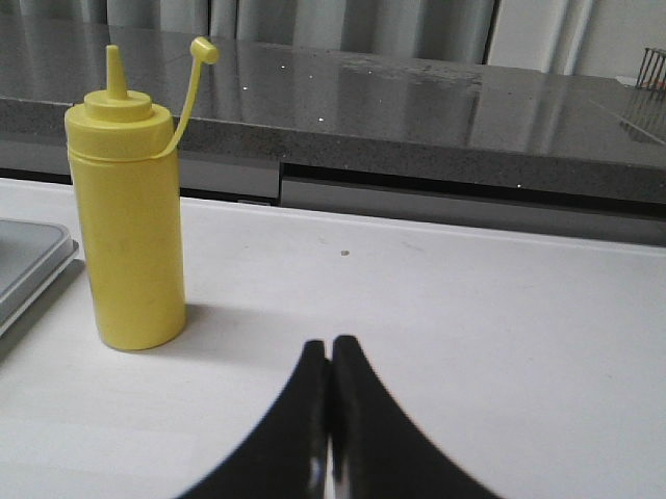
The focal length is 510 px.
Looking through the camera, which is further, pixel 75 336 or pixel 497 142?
pixel 497 142

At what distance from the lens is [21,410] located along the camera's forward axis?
309mm

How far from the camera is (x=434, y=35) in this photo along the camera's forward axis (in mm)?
1097

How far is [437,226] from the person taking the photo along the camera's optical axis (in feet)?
1.920

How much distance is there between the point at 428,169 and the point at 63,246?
35.9 cm

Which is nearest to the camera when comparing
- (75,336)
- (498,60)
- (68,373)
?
(68,373)

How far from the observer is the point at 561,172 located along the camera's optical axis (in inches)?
21.49

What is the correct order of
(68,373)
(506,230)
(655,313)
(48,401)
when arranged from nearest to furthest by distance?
1. (48,401)
2. (68,373)
3. (655,313)
4. (506,230)

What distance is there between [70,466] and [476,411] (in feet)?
0.803

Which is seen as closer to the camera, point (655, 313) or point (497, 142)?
point (655, 313)

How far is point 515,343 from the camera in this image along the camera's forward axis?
40.8 centimetres

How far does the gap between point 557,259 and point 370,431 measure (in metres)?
0.515

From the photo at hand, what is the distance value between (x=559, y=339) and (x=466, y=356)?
0.086 m

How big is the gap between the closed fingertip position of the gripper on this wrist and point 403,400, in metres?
0.244

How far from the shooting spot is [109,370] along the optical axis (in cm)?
34.4

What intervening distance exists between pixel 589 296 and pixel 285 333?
0.943 feet

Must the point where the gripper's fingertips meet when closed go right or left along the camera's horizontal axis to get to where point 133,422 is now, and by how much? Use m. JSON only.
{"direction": "left", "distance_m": 0.120}

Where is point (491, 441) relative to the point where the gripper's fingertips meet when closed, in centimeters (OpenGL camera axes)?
(9.7, -9.4, -20.2)

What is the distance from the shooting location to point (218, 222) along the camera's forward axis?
55.1 cm

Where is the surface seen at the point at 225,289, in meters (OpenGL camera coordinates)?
(-0.090, -0.045, -0.442)

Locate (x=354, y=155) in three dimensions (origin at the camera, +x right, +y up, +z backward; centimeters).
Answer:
(2.7, 8.9, -55.5)

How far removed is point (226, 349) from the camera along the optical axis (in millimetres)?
372

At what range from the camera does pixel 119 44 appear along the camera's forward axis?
0.910 metres

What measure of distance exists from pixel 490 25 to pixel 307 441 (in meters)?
1.148

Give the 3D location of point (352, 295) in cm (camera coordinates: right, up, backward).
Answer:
(2.0, -5.1, -44.8)

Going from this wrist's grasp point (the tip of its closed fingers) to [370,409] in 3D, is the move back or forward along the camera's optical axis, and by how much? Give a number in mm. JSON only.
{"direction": "back", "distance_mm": 32}

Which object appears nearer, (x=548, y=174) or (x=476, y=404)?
(x=476, y=404)
